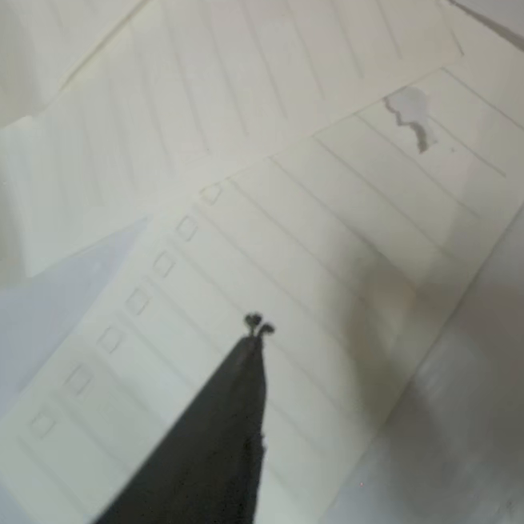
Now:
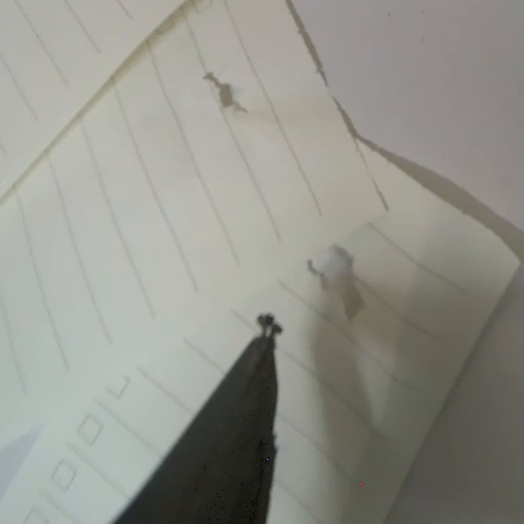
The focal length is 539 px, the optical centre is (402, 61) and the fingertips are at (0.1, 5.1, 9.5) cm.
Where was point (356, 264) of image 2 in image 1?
[430, 104]
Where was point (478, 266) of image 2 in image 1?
out of view
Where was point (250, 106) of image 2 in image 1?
out of view
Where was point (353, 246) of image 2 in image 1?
[428, 88]
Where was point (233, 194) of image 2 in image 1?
[321, 34]
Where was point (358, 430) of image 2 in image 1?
[425, 247]
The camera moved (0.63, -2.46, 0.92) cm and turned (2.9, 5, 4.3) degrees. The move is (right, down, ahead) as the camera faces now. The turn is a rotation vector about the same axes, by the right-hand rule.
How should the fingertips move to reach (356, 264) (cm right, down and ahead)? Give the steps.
Match in image 1: (430, 104)
Lens distortion: small
Without the rotation = (430, 104) rotated by (-2.9, -5, -4.3) degrees = (387, 131)
Disparity in y = 131 - 264 = -133 px
Pixels from centre = 131 - 61 = 70 px
Depth = (focal length * move down - pixels from centre * move ahead) / disparity = (539 * (-2.46) - 70 * 0.92) / (-133) = (-1325.94 - 64.4) / (-133) = -1390.34 / (-133) = 10.5 cm
Right of the camera ≈ -0.9 cm
Down from the camera ≈ 3.7 cm
From the fingertips = (right, down, depth) - fingertips = (-0.9, 3.7, 10.5) - (0.1, 5.1, 9.5) = (-1.0, -1.4, 1.0) cm
Would closing now pinch that exact spot? maybe
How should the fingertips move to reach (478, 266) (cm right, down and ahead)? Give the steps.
Match in image 1: out of view, so can't triangulate
Depth ≈ 11.1 cm
Right of the camera ≈ 1.6 cm
Down from the camera ≈ 3.9 cm
From the fingertips = (right, down, depth) - fingertips = (1.6, 3.9, 11.1) - (0.1, 5.1, 9.5) = (1.5, -1.2, 1.6) cm
Would closing now pinch that exact spot? no
